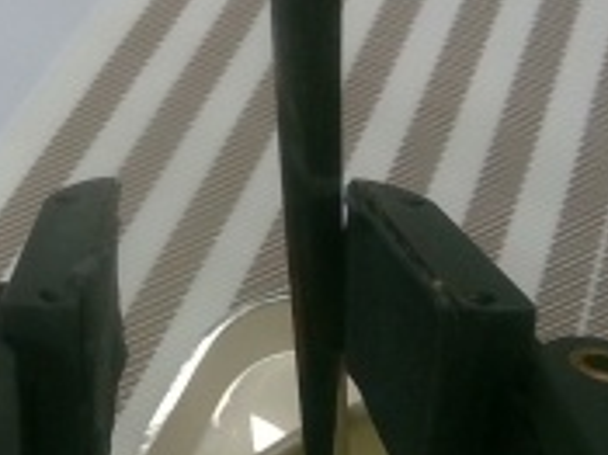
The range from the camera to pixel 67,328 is 0.07 m.
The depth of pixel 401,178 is 0.22 m.
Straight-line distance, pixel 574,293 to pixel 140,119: 0.12 m.
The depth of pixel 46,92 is 0.22 m.
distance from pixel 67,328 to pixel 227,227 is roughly 0.13 m
